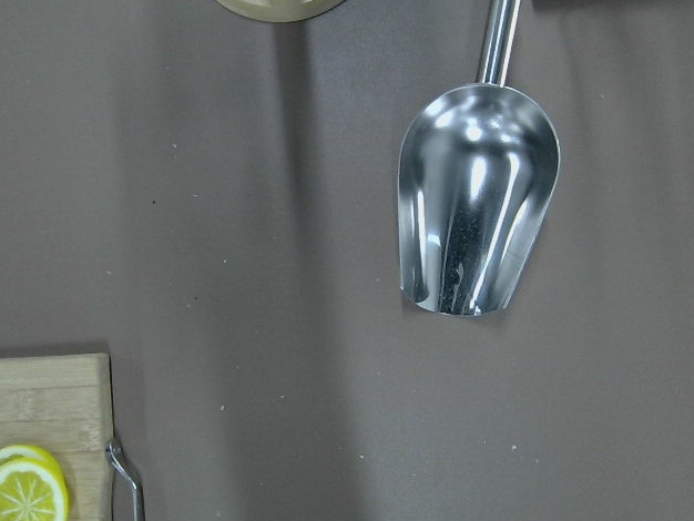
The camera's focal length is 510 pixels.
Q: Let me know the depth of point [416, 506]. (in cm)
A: 35.1 cm from the camera.
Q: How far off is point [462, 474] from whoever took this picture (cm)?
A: Its depth is about 35.0 cm.
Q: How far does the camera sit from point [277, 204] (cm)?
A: Point [277, 204] sits about 36.5 cm away.
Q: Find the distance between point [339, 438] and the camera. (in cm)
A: 35.6 cm from the camera.
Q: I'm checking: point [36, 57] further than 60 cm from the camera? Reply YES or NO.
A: NO
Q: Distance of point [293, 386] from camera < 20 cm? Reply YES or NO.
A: NO
